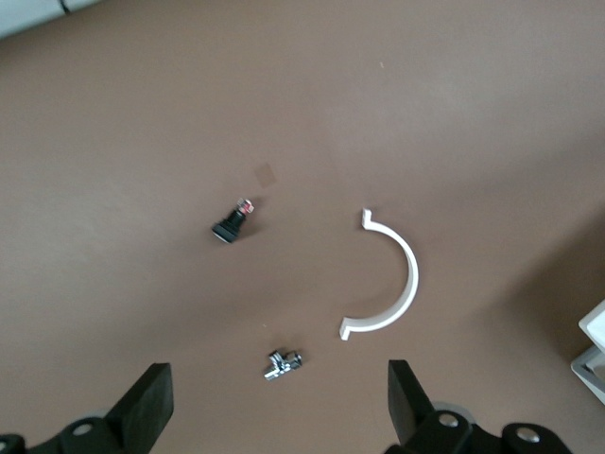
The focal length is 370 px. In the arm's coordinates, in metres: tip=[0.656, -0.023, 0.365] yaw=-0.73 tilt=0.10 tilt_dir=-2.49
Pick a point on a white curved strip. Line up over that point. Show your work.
White curved strip: pixel (413, 277)
Going straight down, the gripper lands at: (303, 227)
Offset right in the image: about 0.154 m
Offset up in the image: about -0.072 m
Image right, in the arm's axes = (cos(yaw), sin(yaw)) = (cos(-0.73), sin(-0.73)) = (0.745, -0.667)
Image up, in the arm's axes = (-sin(yaw), cos(yaw)) = (0.667, 0.745)
Move = offset right * image right + offset up * image up = 0.154 * (0.745, -0.667) + (-0.072) * (0.667, 0.745) = (0.067, -0.156) m
New position = tip + move = (0.656, -0.023) + (0.067, -0.156) = (0.723, -0.179) m
Distance to move = sqrt(0.067^2 + (-0.156)^2) = 0.170 m
Lined up to begin with (within 0.02 m)? 0.170 >= 0.02, so no
